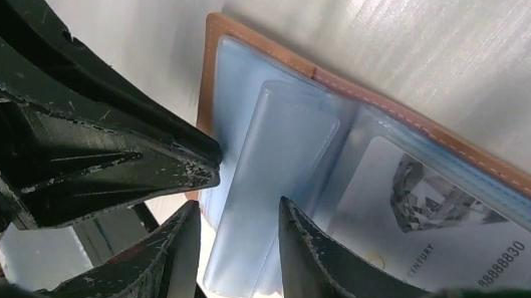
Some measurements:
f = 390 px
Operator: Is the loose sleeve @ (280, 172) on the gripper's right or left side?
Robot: Right, as far as I can tell.
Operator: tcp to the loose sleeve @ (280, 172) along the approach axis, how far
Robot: The loose sleeve @ (280, 172): 0.9 cm.
